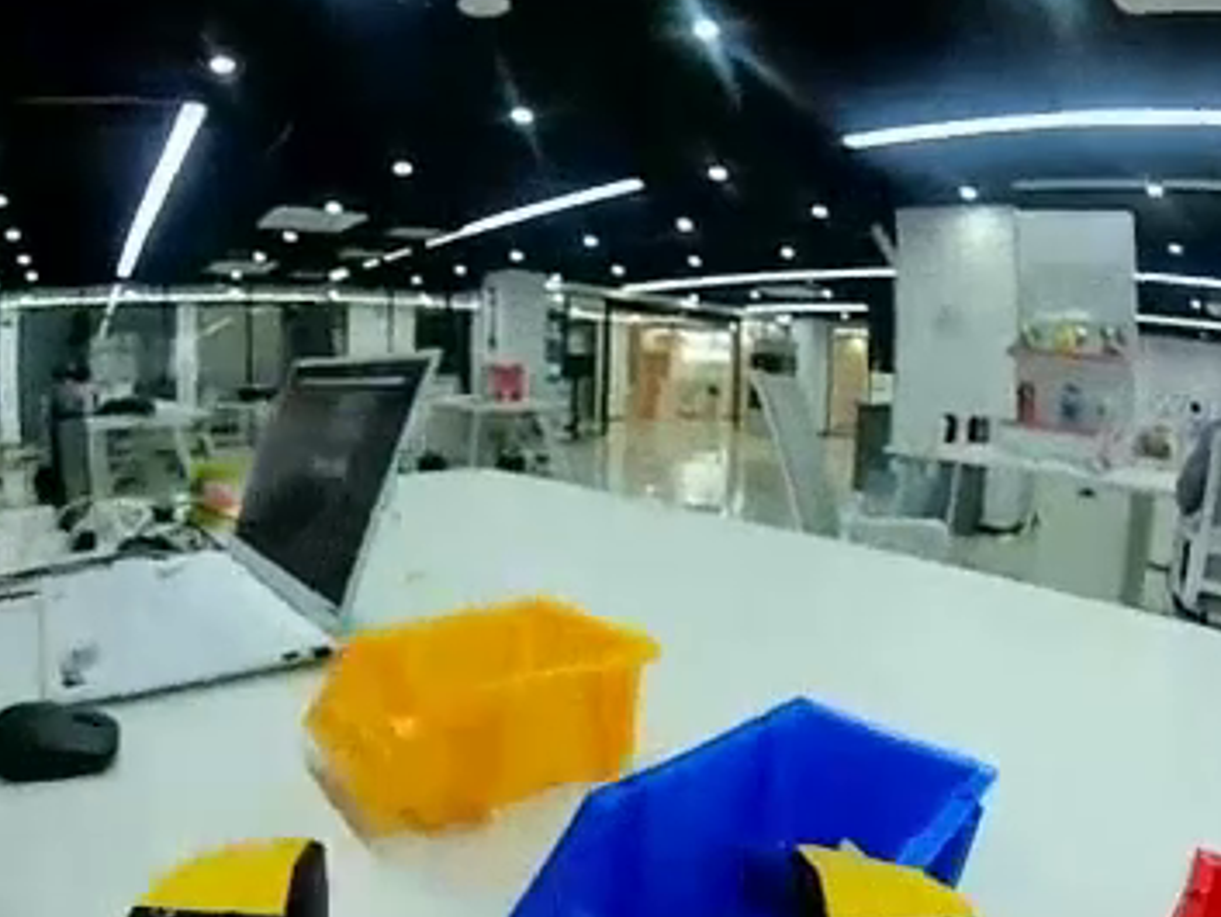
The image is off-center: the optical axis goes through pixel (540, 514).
Estimate the offset from the camera to the laptop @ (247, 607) in cm, expressed along x right, y down, z forward.
-28.3, 8.7, 63.5
